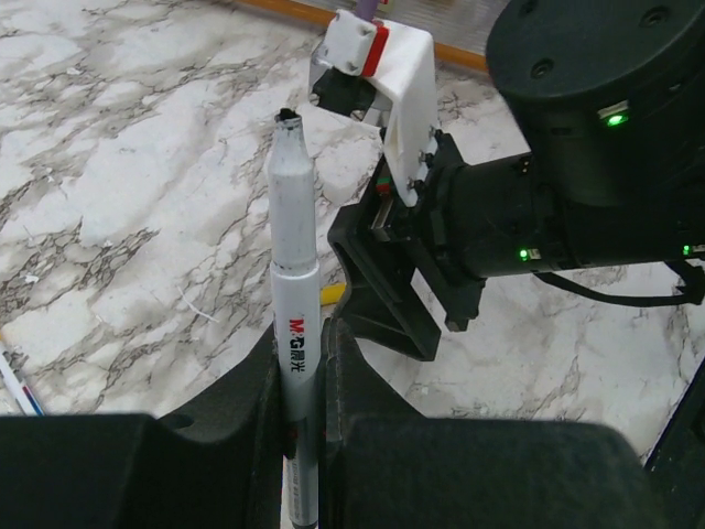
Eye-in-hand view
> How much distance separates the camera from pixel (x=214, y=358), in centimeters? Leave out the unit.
32.5
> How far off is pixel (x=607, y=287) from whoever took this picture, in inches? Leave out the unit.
16.7
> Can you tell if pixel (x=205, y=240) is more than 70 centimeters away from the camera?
No
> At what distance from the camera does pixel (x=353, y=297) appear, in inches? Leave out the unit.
10.5
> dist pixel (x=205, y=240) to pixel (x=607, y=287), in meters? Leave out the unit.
0.343
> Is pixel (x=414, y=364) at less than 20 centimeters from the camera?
No
